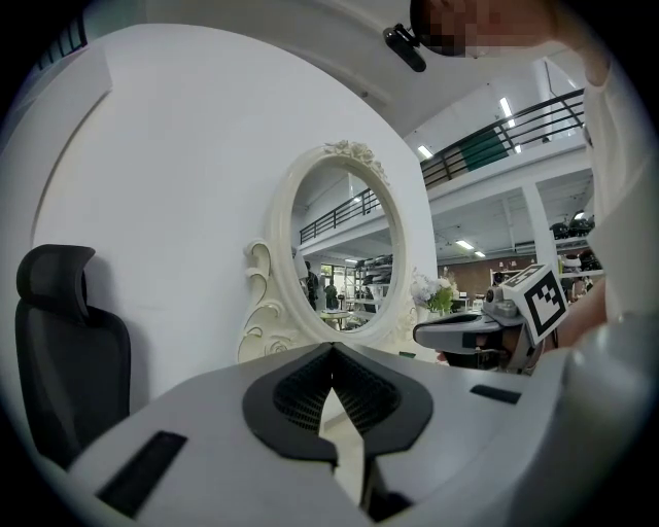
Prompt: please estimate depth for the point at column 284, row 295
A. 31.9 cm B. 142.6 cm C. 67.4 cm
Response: A.

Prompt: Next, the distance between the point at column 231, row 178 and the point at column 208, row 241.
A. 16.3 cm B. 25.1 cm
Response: A.

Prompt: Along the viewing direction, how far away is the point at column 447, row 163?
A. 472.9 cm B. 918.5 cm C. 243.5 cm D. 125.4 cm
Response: C.

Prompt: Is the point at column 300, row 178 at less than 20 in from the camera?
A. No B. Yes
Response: B.

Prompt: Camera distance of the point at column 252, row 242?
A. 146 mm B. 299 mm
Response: B.

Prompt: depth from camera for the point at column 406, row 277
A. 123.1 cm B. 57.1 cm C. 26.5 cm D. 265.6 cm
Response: B.

